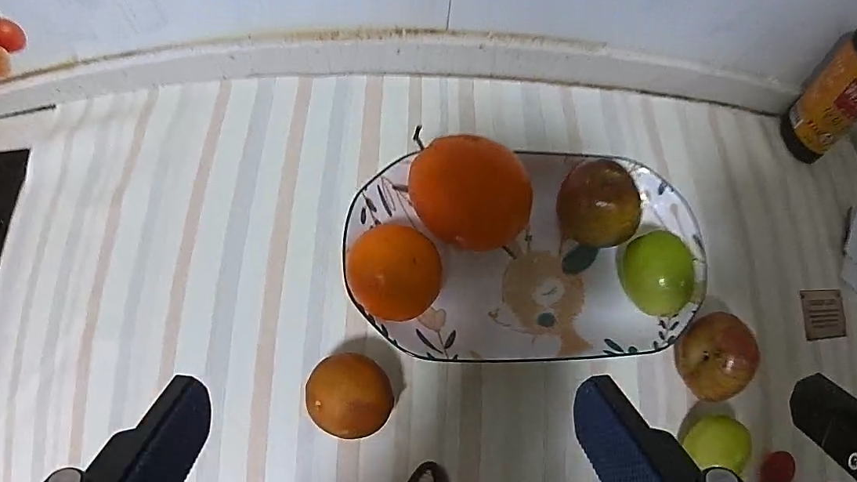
**Question:** i wonder if the small orange at (392, 260) is wider than 3 cm
**Answer:** Yes.

**Question:** What's the spatial distance between the brownish apple at (719, 353) and the patterned plate at (544, 296)? No need to be exact. Reply in plain English.
**Answer:** The brownish apple at (719, 353) and the patterned plate at (544, 296) sit about 13 cm from each other.

**Question:** What's nearer the camera in this picture, the small orange at (392, 260) or the patterned plate at (544, 296)? Reply in plain English.
**Answer:** In the comparison between the small orange at (392, 260) and the patterned plate at (544, 296), the closer to the camera is the small orange.

